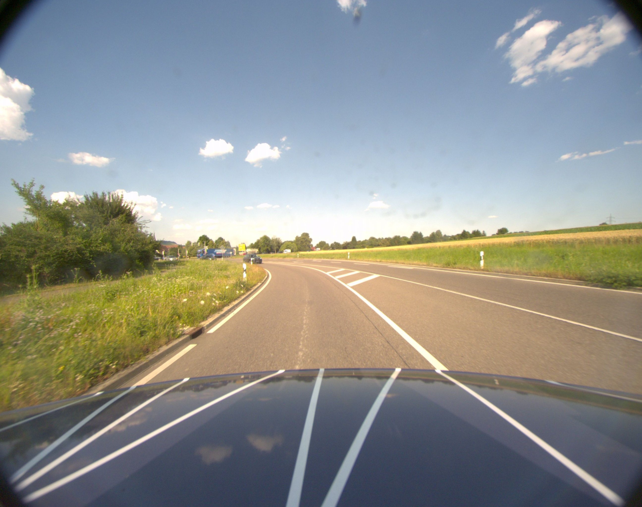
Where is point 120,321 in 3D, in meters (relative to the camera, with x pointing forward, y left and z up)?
(4.26, 3.80, -1.24)

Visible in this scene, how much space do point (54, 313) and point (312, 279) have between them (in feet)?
33.4

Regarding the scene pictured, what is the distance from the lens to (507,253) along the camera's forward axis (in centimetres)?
1523

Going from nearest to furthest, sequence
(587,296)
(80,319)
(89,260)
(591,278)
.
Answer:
(80,319) → (587,296) → (591,278) → (89,260)

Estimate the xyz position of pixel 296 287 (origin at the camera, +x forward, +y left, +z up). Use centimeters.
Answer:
(1094, 127, -153)

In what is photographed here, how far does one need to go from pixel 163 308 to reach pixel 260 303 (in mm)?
2805

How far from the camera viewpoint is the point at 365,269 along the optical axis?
59.5 feet

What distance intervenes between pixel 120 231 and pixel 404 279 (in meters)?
22.5

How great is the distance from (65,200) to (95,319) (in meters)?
18.0

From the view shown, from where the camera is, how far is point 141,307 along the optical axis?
601 cm

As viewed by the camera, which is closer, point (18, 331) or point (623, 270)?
point (18, 331)

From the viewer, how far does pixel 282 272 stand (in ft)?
63.7

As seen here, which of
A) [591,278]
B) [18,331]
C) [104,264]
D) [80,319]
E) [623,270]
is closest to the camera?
[18,331]

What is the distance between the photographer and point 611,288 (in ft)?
21.9

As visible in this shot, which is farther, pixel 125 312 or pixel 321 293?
pixel 321 293

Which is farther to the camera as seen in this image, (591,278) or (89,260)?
(89,260)

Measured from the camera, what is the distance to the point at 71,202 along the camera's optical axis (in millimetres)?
15685

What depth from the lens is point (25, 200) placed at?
1108 cm

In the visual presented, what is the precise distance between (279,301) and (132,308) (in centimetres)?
400

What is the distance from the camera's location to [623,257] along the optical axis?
9.73m

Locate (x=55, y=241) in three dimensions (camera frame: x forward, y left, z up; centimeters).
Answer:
(1075, 1271, 67)

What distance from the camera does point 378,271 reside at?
16.1m

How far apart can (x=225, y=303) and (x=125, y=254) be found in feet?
44.2
